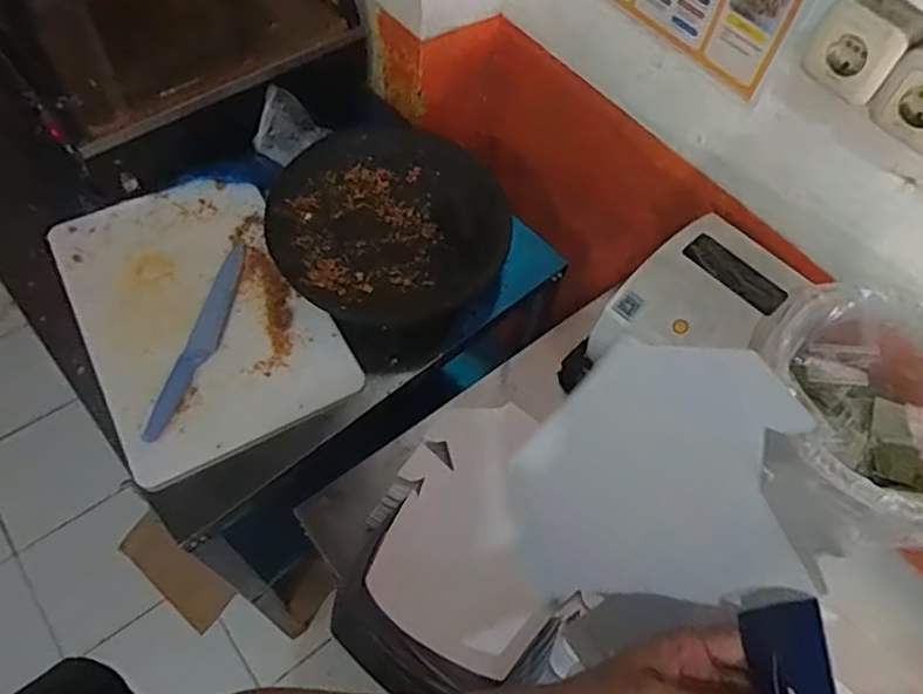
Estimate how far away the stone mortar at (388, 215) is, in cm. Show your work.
Opposite edges: (264, 226), (511, 226)
Real span ≈ 36.4 cm
Span in the image = 511 - 264 = 247 px
Focal length ≈ 660 px
Distance from the camera = focal length * real span / span in the image = 660 * 36.4 / 247 = 97.3 cm
